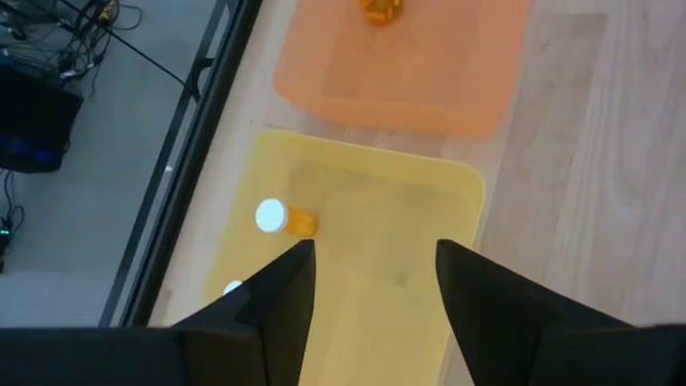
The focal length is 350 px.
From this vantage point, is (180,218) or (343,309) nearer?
(343,309)

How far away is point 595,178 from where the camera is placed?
0.809 feet

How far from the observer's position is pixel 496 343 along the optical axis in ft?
0.23

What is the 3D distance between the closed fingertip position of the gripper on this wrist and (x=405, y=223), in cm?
18.4

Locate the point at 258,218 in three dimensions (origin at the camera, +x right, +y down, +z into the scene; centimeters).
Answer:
(-6.8, 1.7, 26.9)

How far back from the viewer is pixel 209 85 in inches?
15.18

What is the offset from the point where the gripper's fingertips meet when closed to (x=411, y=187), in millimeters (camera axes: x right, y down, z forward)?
(45, -27, 183)

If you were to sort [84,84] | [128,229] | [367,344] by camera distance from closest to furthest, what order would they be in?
[367,344] < [128,229] < [84,84]

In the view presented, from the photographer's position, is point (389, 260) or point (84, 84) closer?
point (389, 260)

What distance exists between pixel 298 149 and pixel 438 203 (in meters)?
0.12

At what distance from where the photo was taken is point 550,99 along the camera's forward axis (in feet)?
0.88

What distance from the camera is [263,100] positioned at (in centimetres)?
37.5

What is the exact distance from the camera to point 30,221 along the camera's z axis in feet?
6.28

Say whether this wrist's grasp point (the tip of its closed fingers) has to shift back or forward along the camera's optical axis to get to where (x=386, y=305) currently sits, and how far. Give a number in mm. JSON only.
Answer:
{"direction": "forward", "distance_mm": 172}

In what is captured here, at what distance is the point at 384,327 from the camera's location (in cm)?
27.9

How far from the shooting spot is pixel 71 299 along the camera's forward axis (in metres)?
1.66

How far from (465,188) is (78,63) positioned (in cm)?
249.5

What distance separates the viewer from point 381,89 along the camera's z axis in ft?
1.07

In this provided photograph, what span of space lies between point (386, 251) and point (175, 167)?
0.25 meters

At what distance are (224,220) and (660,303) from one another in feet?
1.18

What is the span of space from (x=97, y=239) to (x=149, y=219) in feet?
1.16

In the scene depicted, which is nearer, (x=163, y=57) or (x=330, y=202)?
(x=330, y=202)

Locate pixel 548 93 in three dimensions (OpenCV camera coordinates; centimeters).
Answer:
(15.9, -8.0, 27.0)

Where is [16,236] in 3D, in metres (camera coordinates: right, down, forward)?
(-1.856, 0.226, 1.937)

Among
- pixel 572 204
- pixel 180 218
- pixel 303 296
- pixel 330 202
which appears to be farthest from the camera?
pixel 180 218

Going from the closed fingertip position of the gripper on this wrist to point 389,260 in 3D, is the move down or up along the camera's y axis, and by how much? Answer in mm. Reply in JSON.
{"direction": "down", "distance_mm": 34}

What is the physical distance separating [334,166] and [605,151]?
209mm
